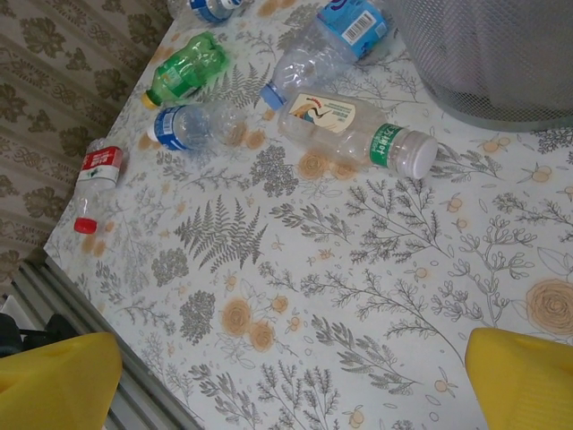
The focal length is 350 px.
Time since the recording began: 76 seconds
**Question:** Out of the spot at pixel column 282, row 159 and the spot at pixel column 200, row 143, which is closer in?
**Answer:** The spot at pixel column 282, row 159

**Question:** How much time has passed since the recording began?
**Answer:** 76 seconds

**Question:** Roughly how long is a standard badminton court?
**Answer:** About 13.4 metres

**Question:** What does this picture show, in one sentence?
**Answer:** It shows a group of plastic bottles lying on a floral-patterned surface beside a grey mesh container, with yellow gripper fingers in the foreground.

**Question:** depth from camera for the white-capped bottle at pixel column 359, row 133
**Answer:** Roughly 324 millimetres

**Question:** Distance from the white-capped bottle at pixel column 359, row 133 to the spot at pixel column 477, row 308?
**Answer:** Roughly 178 millimetres

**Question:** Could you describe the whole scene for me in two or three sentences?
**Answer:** Several plastic bottles with differently coloured caps and labels lie on a white surface printed with grey plants and orange flowers. A grey mesh container stands at the top right, and a brownish patterned surface is visible at the top left. Two yellow gripper fingers reach in from the bottom corners.

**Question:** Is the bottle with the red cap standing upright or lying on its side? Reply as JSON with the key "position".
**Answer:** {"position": "lying on its side"}

